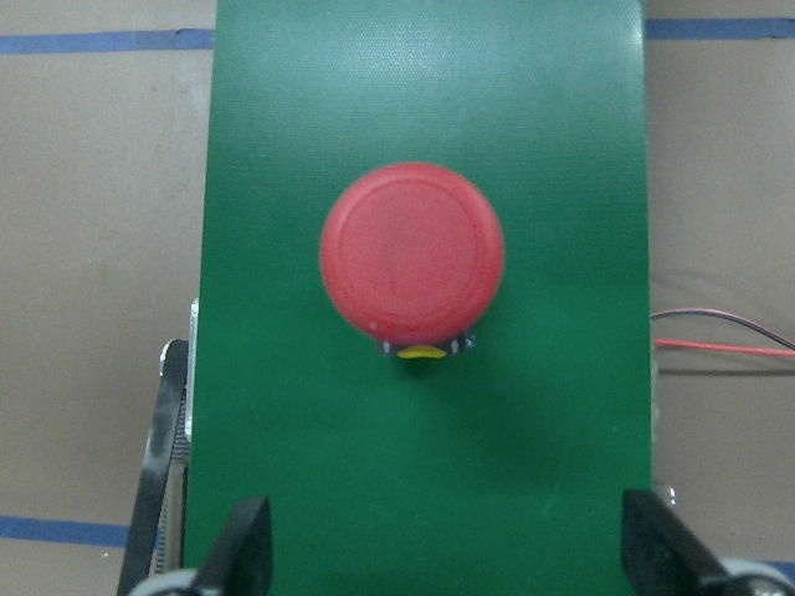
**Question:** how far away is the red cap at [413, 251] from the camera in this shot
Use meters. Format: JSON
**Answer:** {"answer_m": 0.143}

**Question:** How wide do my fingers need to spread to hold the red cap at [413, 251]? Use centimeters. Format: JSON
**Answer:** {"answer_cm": 4.6}

